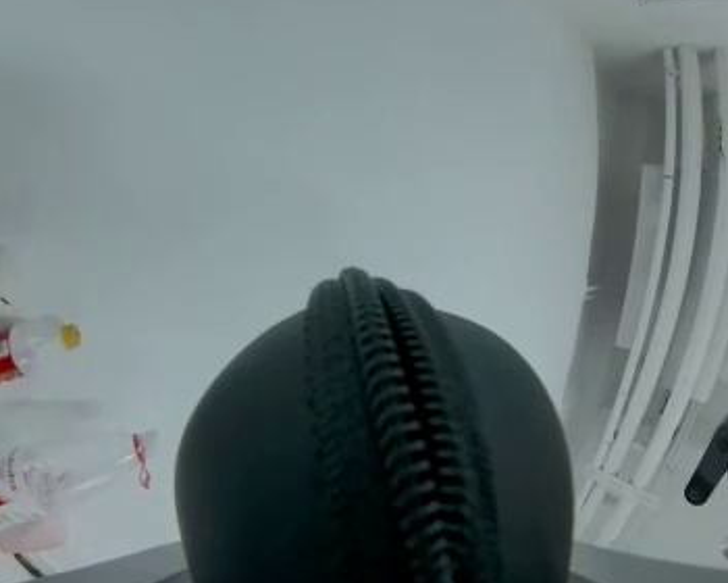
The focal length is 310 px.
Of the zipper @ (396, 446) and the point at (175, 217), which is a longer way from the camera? the point at (175, 217)
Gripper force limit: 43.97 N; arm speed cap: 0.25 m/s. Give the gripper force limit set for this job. 43.97 N
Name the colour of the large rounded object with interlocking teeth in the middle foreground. Dark grey or black
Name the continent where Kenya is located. Africa
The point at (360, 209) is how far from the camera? 56.3 cm
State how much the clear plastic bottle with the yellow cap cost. I can't tell its price from the photo.
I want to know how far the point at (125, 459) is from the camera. 34.7 cm
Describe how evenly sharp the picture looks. The image is somewhat soft and hazy overall, with objects near the edges looking blurry.
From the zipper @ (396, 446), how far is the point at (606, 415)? 214.8 cm
